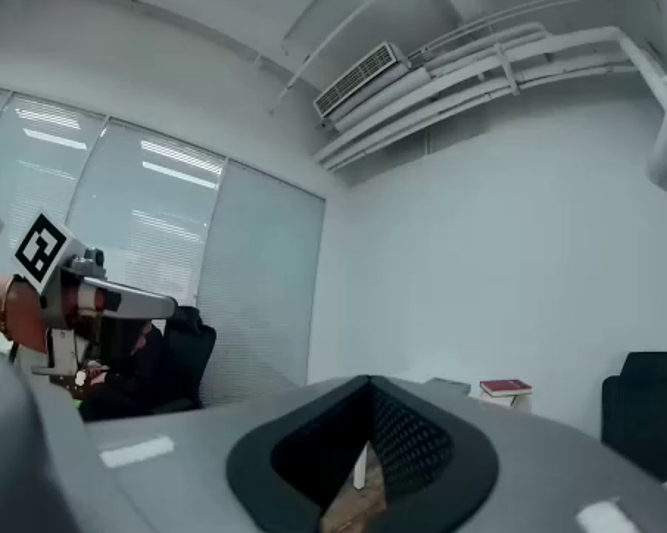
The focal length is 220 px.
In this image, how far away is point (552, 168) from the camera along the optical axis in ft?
3.085

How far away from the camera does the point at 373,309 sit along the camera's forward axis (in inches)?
77.86

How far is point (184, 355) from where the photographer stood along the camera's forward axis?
1.199m

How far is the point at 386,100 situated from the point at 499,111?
0.922 meters

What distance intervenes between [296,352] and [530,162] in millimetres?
2507

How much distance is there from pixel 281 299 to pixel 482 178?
6.427 feet

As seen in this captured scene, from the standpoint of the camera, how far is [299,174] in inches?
87.56

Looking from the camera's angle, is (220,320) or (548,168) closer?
(548,168)

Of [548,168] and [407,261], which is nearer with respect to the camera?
[548,168]

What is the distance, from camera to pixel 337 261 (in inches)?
96.18

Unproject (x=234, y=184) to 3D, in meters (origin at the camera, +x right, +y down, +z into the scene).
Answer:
(-0.874, -0.707, 1.852)

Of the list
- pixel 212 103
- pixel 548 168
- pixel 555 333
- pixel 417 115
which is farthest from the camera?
pixel 212 103

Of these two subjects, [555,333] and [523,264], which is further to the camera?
[523,264]

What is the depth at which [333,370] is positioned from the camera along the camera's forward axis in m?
2.308

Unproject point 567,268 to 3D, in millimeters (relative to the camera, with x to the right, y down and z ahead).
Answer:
(1304, 7, 843)

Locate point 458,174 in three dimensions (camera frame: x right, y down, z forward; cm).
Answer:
(96.2, -73.7, 149.8)

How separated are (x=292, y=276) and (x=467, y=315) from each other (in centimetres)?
155.7

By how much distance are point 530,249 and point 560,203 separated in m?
0.351

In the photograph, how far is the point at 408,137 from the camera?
198.2 centimetres

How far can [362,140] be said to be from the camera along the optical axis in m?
1.889

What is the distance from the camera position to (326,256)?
2359mm

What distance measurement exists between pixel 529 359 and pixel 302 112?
304.4cm

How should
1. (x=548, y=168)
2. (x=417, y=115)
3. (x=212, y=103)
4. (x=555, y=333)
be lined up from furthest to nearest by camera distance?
(x=212, y=103) > (x=417, y=115) > (x=548, y=168) > (x=555, y=333)
